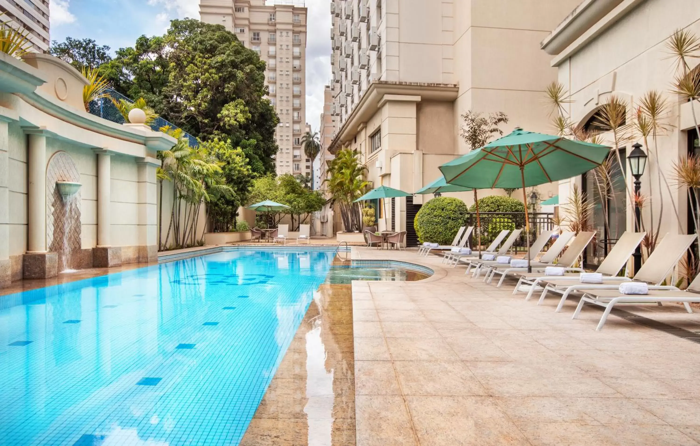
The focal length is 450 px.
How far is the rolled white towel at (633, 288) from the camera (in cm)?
500.8
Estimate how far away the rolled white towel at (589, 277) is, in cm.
580.9
